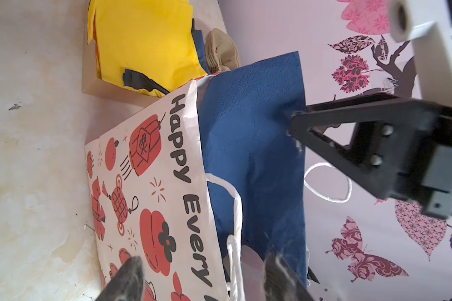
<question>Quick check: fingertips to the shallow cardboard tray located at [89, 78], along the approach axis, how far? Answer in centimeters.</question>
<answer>About 30.1 centimeters.</answer>
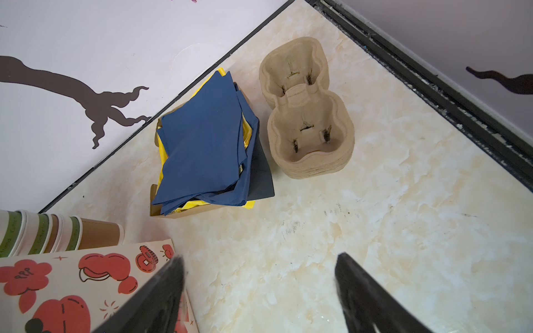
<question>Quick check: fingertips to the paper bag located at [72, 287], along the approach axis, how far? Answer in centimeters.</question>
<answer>About 6.6 centimeters.</answer>
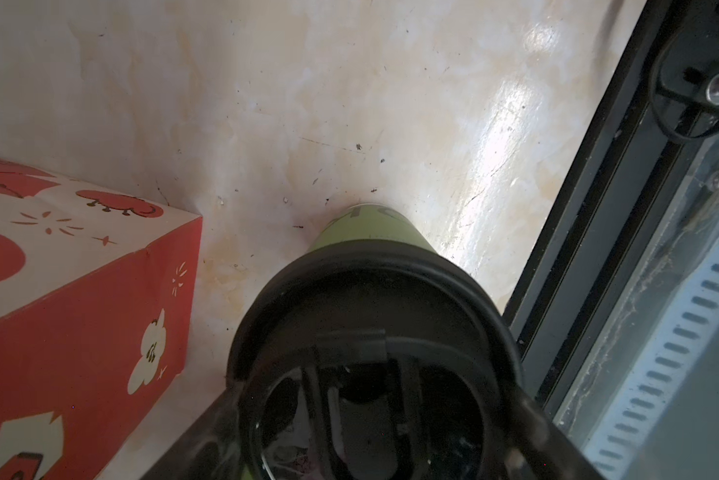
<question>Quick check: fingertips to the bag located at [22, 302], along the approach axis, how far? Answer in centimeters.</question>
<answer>About 1.7 centimeters.</answer>
